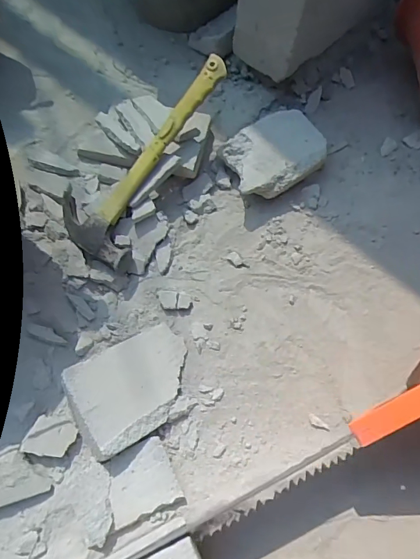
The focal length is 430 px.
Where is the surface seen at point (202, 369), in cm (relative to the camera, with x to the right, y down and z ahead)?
(-0.9, 10.4, 48.9)

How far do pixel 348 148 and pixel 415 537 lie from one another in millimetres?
490

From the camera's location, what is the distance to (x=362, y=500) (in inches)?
17.53

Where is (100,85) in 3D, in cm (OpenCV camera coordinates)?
(-16.2, -28.8, 63.0)

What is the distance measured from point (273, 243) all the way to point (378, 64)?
38.9cm

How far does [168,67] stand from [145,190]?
0.852 feet

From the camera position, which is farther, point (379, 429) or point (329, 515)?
point (329, 515)

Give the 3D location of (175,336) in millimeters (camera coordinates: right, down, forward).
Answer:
(-40, 67, 497)

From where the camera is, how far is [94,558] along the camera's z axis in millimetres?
405

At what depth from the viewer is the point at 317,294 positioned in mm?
534

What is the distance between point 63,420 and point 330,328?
32.0 cm

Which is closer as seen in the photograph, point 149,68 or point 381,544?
point 381,544

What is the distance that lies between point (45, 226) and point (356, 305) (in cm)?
39.4

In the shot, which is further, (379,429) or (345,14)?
(345,14)

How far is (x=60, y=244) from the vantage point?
0.504 meters

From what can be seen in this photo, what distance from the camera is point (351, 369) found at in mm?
501

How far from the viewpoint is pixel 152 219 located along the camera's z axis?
526 mm

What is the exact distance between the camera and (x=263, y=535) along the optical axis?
0.434 meters

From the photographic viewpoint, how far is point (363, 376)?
497 millimetres

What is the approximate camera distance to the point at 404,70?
27.26 inches

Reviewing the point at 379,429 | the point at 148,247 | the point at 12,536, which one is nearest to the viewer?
the point at 379,429

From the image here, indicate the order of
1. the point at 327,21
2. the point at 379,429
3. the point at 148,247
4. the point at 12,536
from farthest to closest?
1. the point at 327,21
2. the point at 148,247
3. the point at 12,536
4. the point at 379,429

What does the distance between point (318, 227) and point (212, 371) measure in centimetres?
24.0
